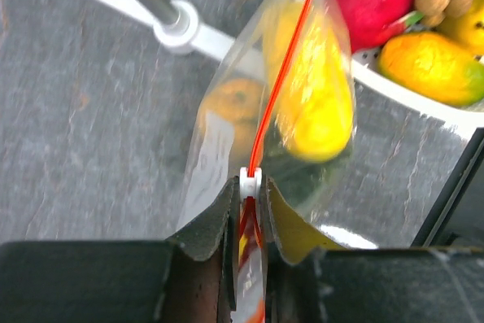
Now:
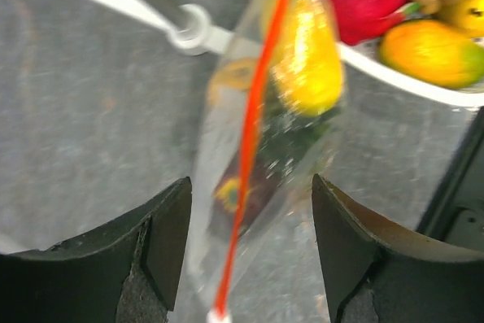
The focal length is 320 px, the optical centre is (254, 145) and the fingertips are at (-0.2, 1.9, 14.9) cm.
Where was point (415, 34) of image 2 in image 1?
[416, 46]
